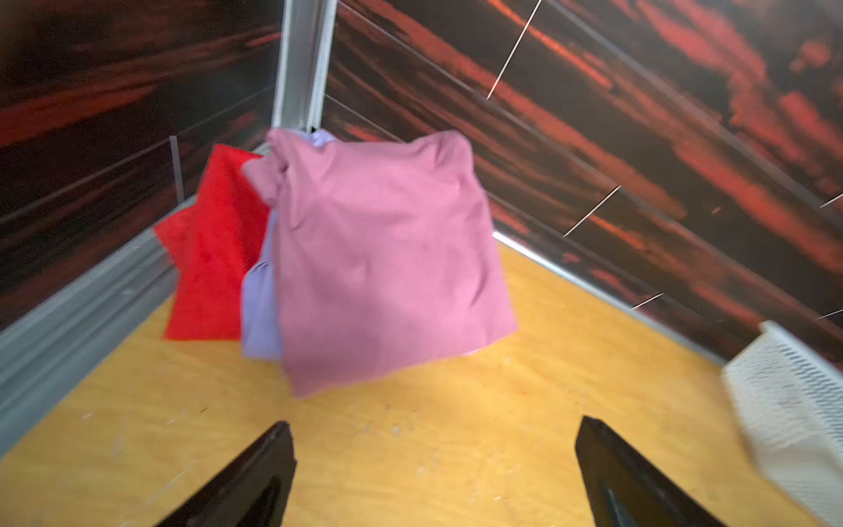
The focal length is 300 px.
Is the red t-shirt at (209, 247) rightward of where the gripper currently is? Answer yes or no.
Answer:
no
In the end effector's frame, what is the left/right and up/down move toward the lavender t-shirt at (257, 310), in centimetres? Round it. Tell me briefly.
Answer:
It's 12cm to the left and 3cm down.
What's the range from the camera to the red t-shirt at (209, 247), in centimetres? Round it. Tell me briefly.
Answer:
It's 22cm away.
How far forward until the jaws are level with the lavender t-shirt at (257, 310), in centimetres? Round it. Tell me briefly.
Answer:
Roughly 11cm.
